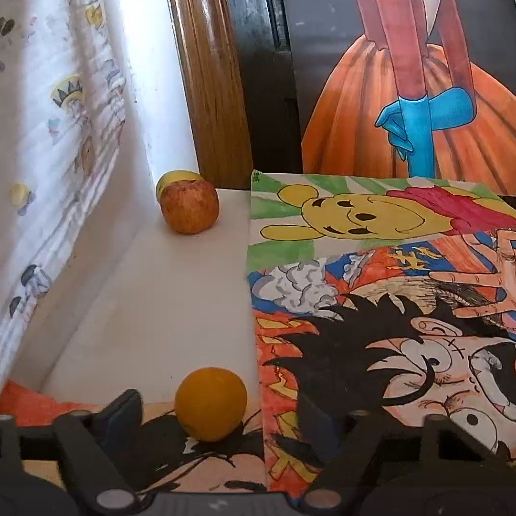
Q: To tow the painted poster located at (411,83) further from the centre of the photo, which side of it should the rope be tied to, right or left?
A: right
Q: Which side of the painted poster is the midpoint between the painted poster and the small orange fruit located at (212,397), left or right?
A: left
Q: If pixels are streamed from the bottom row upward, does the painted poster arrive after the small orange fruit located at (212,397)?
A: yes
